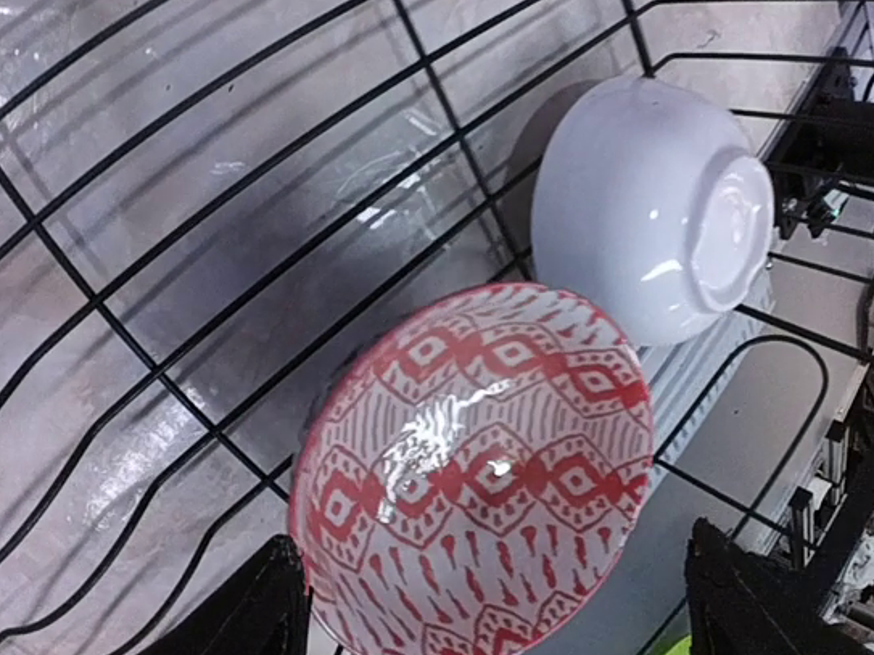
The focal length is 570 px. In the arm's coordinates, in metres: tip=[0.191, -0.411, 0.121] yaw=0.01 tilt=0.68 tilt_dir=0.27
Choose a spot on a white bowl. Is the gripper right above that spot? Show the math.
White bowl: at (652, 200)
Where the gripper would land: (282, 363)
Gap right in the picture: about 0.104 m
Gap up in the picture: about 0.048 m
Picture right, in the arm's axes = (cos(yaw), sin(yaw)) = (cos(0.01), sin(0.01)) = (1.000, 0.010)
Picture up, in the arm's axes = (-sin(yaw), cos(yaw)) = (-0.010, 1.000)
Move = gap right * picture right + gap up * picture up = 0.104 * (1.000, 0.010) + 0.048 * (-0.010, 1.000) = (0.104, 0.049) m
Goal = tip + move = (0.191, -0.411) + (0.104, 0.049) = (0.295, -0.362) m
Length of the move = sqrt(0.104^2 + 0.049^2) = 0.115 m
Lined up (within 0.02 m)? 0.115 >= 0.02, so no
